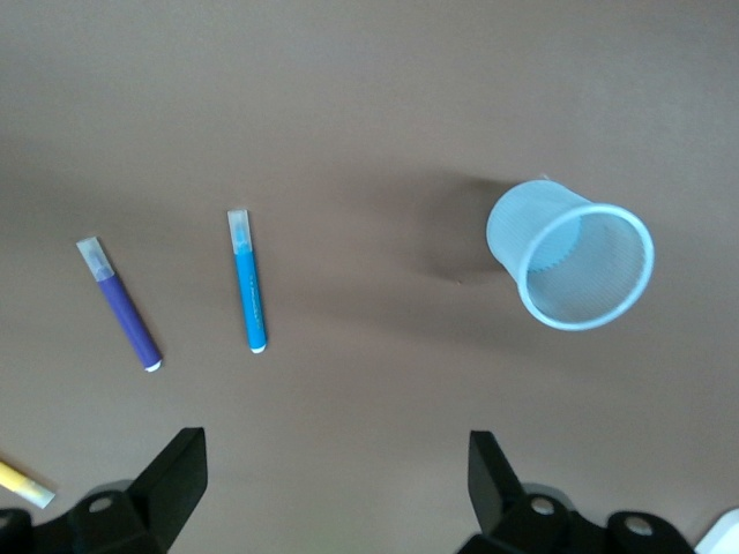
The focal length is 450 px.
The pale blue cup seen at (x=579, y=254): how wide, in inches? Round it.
3 inches
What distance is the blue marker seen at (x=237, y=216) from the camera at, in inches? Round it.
14 inches
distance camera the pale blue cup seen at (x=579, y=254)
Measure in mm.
375 millimeters
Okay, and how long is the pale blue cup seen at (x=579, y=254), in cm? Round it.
12 centimeters
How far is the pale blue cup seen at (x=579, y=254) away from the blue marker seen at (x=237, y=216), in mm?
287 millimeters
